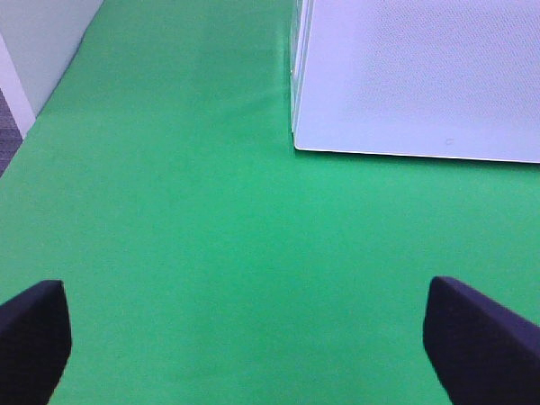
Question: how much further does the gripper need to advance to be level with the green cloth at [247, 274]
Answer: 10.5 inches.

